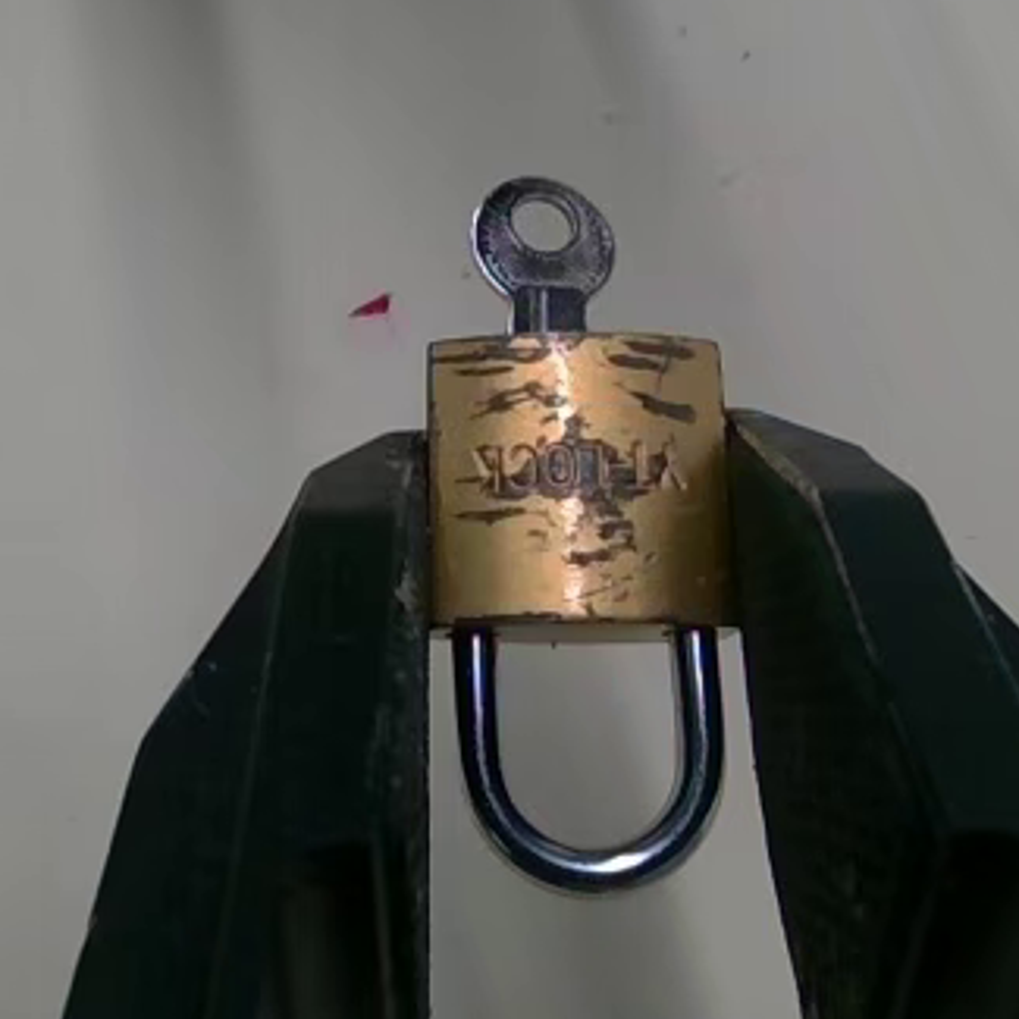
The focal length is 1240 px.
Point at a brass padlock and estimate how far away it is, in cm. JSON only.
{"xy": [575, 443], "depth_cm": 9.4}
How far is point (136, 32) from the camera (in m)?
0.202
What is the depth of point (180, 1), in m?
0.207
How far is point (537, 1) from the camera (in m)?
0.228
